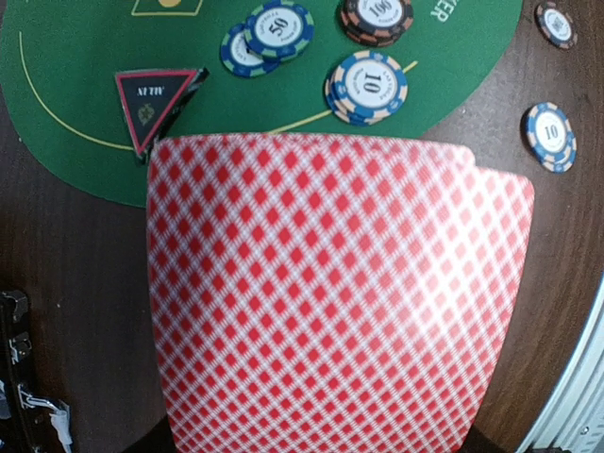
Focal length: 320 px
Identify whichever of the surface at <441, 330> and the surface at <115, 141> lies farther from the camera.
the surface at <115, 141>
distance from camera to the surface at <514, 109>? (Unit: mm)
163 mm
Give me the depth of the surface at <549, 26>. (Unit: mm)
149 mm
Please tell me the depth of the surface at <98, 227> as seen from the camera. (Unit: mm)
187 mm
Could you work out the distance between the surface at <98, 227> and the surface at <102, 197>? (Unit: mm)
22 mm
